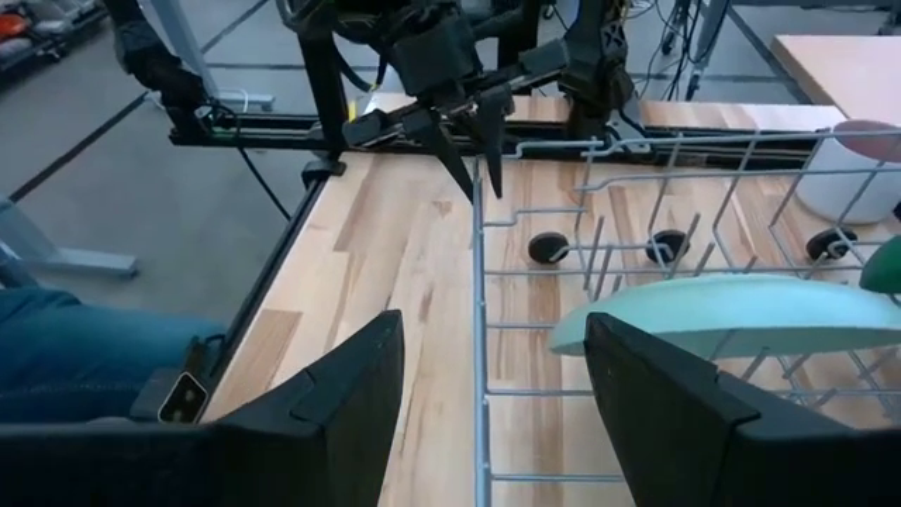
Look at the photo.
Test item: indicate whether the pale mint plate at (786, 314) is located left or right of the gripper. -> The pale mint plate at (786, 314) is positioned to the gripper's right.
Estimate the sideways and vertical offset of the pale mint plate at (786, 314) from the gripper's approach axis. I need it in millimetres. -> To line the gripper up with the pale mint plate at (786, 314) in its own frame, it should move 131 mm right and 36 mm down.
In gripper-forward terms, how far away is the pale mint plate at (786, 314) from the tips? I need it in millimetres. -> Projected onto the approach axis, the distance from the fingertips to the pale mint plate at (786, 314) comes to 78 mm.
